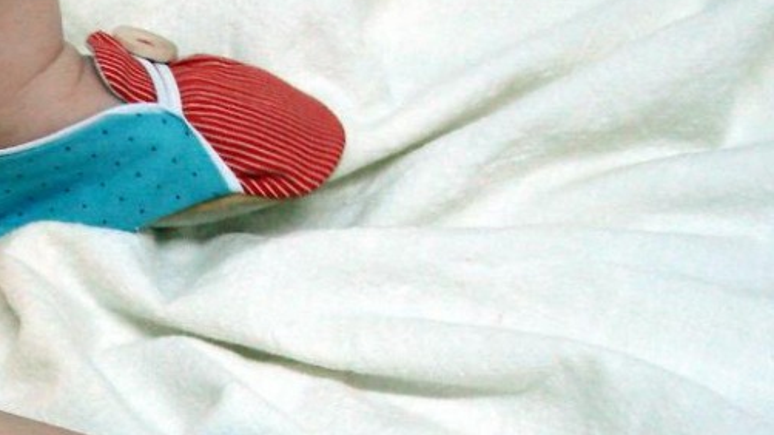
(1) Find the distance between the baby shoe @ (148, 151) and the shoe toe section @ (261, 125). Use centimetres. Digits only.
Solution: 3.1
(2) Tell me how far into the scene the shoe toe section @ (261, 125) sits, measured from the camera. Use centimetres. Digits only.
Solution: 46.8
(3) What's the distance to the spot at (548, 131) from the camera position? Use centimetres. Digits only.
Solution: 48.4
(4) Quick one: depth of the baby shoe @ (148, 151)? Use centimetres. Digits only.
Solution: 46.3
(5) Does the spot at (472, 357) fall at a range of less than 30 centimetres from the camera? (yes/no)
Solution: No.
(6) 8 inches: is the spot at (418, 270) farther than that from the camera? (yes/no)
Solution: Yes.
